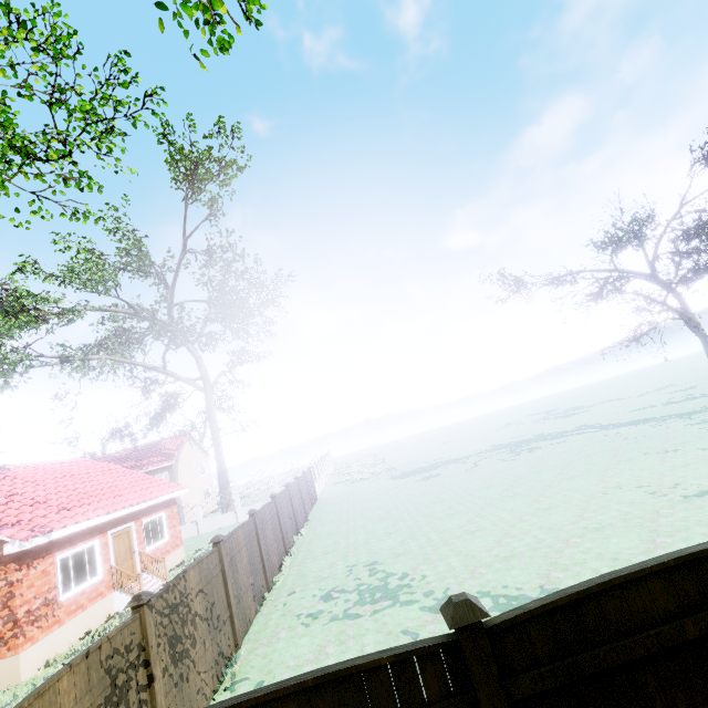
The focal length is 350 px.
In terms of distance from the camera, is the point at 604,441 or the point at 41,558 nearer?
the point at 41,558

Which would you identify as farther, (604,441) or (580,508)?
(604,441)

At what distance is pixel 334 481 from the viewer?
3634 centimetres

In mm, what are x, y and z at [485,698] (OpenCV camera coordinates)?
(981, 2578, 2648)

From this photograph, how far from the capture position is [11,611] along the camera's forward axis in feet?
33.6

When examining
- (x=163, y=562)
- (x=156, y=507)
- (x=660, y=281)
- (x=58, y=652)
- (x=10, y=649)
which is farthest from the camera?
(x=660, y=281)

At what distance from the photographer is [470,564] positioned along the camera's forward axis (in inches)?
367

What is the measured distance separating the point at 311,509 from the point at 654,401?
1180 inches

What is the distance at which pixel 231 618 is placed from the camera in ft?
27.7

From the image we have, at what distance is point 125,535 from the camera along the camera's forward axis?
15.6m

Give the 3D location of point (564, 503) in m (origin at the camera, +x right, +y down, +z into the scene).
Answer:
(6.99, 4.97, 11.73)

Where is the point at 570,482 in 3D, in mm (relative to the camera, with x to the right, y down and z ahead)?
(8419, 5017, 13781)

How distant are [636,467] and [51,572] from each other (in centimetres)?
2086

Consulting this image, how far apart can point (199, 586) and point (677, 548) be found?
10.1 metres

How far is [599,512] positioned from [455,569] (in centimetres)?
466

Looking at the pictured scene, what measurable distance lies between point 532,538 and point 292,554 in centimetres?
936

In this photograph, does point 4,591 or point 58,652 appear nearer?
point 4,591

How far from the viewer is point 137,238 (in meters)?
29.4

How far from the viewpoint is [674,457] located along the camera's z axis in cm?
1325

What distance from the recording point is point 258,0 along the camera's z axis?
20.0 ft

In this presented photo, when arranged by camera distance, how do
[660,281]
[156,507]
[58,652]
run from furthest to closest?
1. [660,281]
2. [156,507]
3. [58,652]

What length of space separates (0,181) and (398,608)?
16212 millimetres

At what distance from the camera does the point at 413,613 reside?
7.80 m
